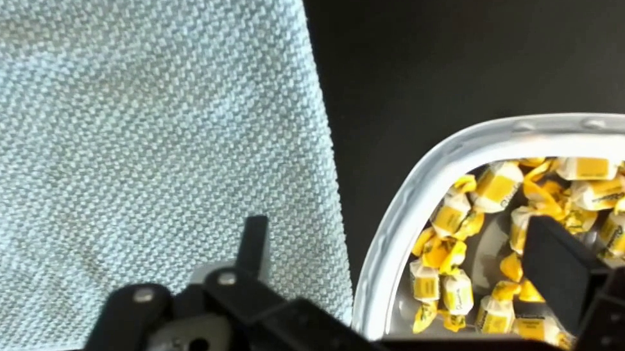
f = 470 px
1. Range to pixel <206, 179>?
9.1 in
2. What depth does the camera see pixel <140, 238> at?
9.8 in
3. Less than 5 in between the lens and pixel <241, 320>?
yes
4. I'd like to know the distance between pixel <240, 230> and pixel <241, 320>.
5.7 in
5. what is distance of pixel <496, 158> to the camera
7.7 in
6. Estimate the distance between the camera and pixel <479, 244>.
9.4 in
7. What's the distance between pixel <479, 244> and pixel <206, 179>?
5.5 in
